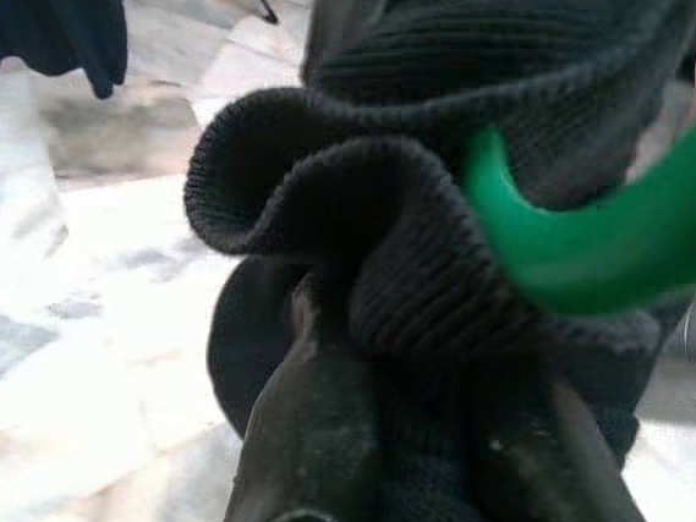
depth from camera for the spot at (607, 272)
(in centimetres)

5.9 cm

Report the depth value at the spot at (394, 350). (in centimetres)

6.1 cm

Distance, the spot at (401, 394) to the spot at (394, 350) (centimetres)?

0.7 cm

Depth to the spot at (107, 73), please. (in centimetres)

93.5 cm

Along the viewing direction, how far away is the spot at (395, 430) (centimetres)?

6.1 cm

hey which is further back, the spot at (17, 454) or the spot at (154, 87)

The spot at (154, 87)

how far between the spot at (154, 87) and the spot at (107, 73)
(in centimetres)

22.1 cm

